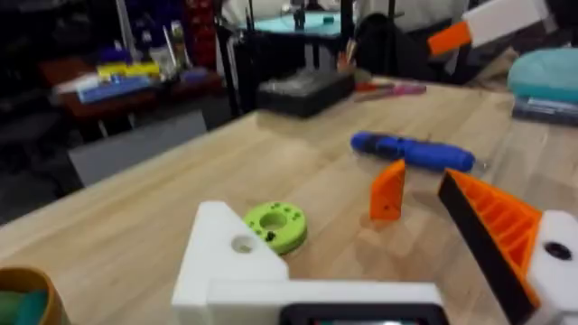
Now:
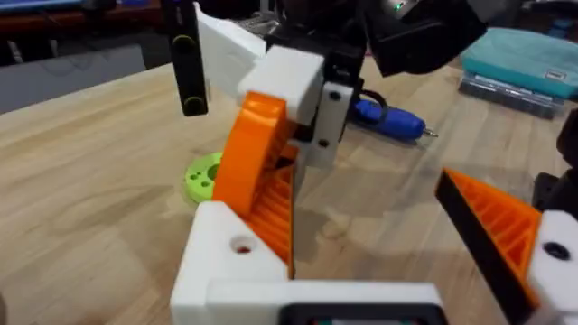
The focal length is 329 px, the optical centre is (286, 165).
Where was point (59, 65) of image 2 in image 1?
[136, 136]
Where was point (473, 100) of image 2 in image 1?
[530, 124]
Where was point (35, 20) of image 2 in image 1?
[118, 102]
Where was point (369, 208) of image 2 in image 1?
[421, 246]
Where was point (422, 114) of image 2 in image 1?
[472, 146]
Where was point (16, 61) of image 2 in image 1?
[103, 136]
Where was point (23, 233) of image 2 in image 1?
[109, 284]
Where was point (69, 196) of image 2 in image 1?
[145, 250]
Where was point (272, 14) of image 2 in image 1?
[313, 70]
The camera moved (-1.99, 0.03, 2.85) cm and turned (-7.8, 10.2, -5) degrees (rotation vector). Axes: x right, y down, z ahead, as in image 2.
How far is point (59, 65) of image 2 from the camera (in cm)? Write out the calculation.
Match in image 1: (136, 136)
Lens distortion: small
Corrected for the turn = (136, 136) rotated by (7.8, -10.2, 5) degrees = (59, 67)
Disparity in y = 67 - 65 = 2 px, too small to triangulate
Depth ≈ 132.2 cm
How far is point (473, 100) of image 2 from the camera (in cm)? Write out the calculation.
Match in image 1: (530, 124)
Lens distortion: small
Corrected for the turn = (530, 124) rotated by (7.8, -10.2, 5) degrees = (457, 102)
Disparity in x = 457 - 473 = -16 px
Pixels from centre = 457 - 286 = 171 px
Depth = (focal length · move right - pixels from centre · move ahead) / disparity = (329 · (-1.99) - 171 · 2.85) / (-16) = (-654.71 - 487.35) / (-16) = -1142.06 / (-16) = 71.4 cm
